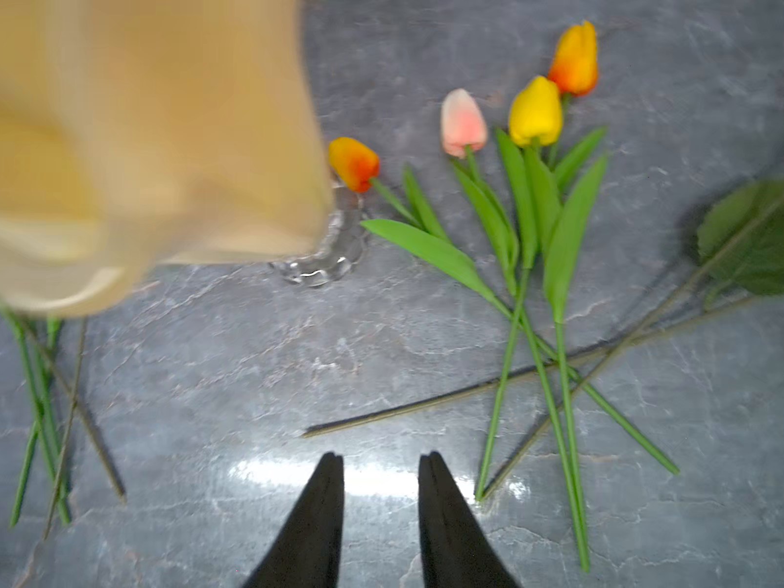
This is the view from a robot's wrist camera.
If a robot asked for the leftmost of the yellow tulip near (x=535, y=111) and the orange-red tulip near (x=354, y=165) picked the yellow tulip near (x=535, y=111), did it make a mistake?
Answer: yes
Would pushing the pink tulip near (x=464, y=121) toward the gripper mean moving it leftward in the camera's view?
Answer: yes
If the orange-red tulip near (x=354, y=165) tows the yellow tulip near (x=535, y=111) behind it, which way is the pair heading in the image, right or left?
Answer: left
